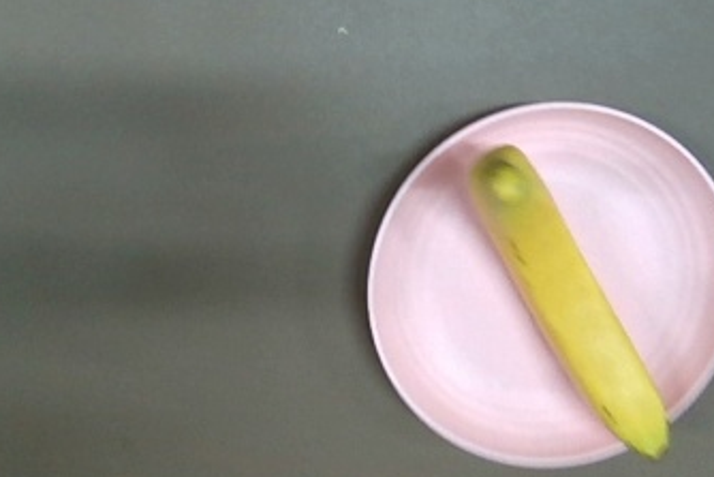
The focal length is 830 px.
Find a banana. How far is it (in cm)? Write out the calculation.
Location: (533, 240)
Opposite edges: (486, 155), (654, 458)
Size in the image = √((654 − 486)² + (458 − 155)²) = 346 px
Real size ≈ 17.5 cm
Distance = focal length × real size ÷ size in the image = 830 × 17.5 ÷ 346 = 42.0 cm
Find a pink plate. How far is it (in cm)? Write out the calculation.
Location: (467, 358)
Opposite edges: (393, 384), (713, 182)
Size in the image = √((713 − 393)² + (384 − 182)²) = 378 px
Real size ≈ 19.9 cm
Distance = focal length × real size ÷ size in the image = 830 × 19.9 ÷ 378 = 43.7 cm
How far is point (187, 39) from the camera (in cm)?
42.9
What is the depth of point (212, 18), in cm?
42.7
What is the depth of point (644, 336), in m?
0.45
